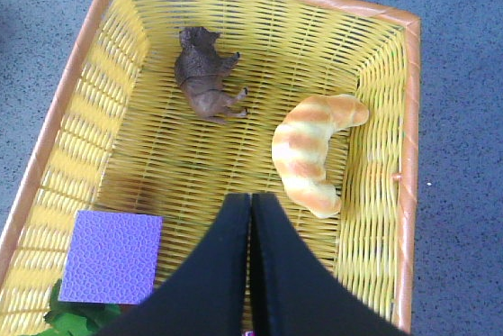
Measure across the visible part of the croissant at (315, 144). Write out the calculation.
Real span ≈ 9.8 cm
Edges: (297, 203), (330, 96)
Span in the image = √((330 - 297)² + (203 - 96)²) = 112 px
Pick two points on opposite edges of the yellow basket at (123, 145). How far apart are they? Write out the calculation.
Real span ≈ 29.3 cm
Edges: (33, 152), (417, 164)
Span in the image = √((417 - 33)² + (164 - 152)²) = 384 px
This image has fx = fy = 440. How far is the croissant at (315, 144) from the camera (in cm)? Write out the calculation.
Depth = focal length · real span / span in the image = 440 · 9.8 / 112 = 38.5 cm
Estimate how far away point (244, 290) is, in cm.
7.5
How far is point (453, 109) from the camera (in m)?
0.441
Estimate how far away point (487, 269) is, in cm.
39.2
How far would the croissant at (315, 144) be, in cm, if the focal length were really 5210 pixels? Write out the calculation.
Depth = focal length · real span / span in the image = 5210 · 9.8 / 112 = 455.9 cm
